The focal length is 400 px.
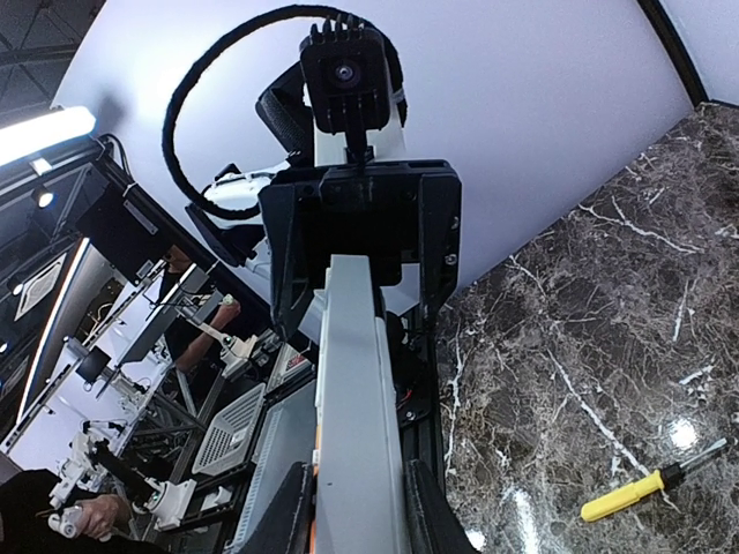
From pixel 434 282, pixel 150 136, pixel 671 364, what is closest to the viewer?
pixel 434 282

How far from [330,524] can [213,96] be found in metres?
0.735

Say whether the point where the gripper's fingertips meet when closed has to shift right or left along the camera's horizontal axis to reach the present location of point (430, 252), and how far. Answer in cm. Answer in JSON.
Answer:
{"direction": "right", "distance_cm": 3.0}

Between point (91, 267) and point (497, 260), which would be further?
point (91, 267)

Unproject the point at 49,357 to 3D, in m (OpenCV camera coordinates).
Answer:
(-4.168, 1.067, 4.140)

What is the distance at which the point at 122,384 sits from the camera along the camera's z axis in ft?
9.438

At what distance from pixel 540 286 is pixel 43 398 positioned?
12.022ft

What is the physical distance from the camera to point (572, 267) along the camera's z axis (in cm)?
54.6

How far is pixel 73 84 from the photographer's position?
633 mm

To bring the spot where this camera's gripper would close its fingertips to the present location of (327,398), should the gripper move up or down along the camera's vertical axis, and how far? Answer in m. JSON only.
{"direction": "up", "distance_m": 0.017}

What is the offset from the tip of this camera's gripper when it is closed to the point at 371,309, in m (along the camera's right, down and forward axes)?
(0.005, -0.040, 0.057)

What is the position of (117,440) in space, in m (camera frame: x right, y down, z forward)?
(-2.067, 1.391, 2.767)

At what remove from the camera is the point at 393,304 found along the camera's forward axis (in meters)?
0.802

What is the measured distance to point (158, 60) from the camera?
1.995ft

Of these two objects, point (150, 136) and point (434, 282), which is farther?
point (150, 136)

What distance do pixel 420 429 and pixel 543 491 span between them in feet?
1.665

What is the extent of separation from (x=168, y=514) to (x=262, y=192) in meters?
0.152

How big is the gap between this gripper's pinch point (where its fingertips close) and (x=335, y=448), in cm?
1.1

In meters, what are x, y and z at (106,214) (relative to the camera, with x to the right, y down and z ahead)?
(-0.596, -0.151, 0.800)

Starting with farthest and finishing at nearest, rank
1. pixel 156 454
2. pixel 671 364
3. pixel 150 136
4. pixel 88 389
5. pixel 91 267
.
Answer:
pixel 91 267 > pixel 156 454 > pixel 88 389 > pixel 150 136 > pixel 671 364

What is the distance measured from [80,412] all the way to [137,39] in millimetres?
3421

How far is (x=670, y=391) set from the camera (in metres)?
0.299

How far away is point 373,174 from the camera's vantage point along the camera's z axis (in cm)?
19.6

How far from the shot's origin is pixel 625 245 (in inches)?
18.94

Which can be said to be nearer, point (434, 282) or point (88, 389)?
point (434, 282)

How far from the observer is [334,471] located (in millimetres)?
88

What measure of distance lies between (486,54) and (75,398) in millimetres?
3769
